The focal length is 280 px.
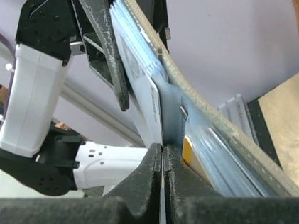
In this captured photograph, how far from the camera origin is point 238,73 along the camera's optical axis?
67.7 centimetres

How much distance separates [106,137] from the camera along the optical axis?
81.2 centimetres

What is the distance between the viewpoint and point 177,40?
639mm

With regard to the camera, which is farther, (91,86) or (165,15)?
(91,86)

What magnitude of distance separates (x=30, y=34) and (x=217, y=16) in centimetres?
41.9

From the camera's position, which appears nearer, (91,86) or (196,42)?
(196,42)

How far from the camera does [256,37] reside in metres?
0.61

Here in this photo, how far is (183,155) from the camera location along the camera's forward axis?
0.366ft

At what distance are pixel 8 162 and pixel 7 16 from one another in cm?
38.0

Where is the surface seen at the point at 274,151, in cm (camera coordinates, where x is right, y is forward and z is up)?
(24.9, 54.0, -7.8)

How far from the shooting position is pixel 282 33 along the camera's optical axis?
0.60 meters

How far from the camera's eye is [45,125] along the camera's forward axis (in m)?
0.40

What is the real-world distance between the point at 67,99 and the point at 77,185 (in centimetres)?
33.7

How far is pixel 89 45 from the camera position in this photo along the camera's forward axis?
20.5cm

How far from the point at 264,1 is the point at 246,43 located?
3.78 inches

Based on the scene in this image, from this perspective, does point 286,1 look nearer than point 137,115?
No

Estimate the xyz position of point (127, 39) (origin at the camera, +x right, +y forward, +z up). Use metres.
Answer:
(-0.010, 0.128, 0.033)
